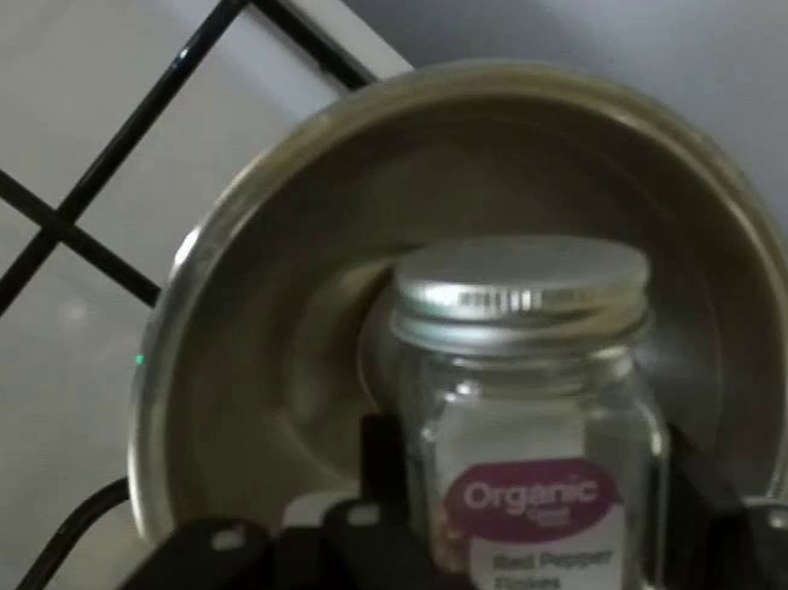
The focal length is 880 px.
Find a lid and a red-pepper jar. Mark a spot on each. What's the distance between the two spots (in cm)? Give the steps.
Lid: pixel (521, 282), depth: about 13.5 cm
Red-pepper jar: pixel (521, 422), depth: about 13.8 cm
Offset across the image: about 2.2 cm
Depth offset = 13.8 - 13.5 = 0.3 cm
Total distance = sqrt(offset across the image^2 + depth offset^2) = sqrt(2.2^2 + 0.3^2) = 2.2 cm
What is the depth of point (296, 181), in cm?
18.7
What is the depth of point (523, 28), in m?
0.413
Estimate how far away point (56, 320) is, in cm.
31.3
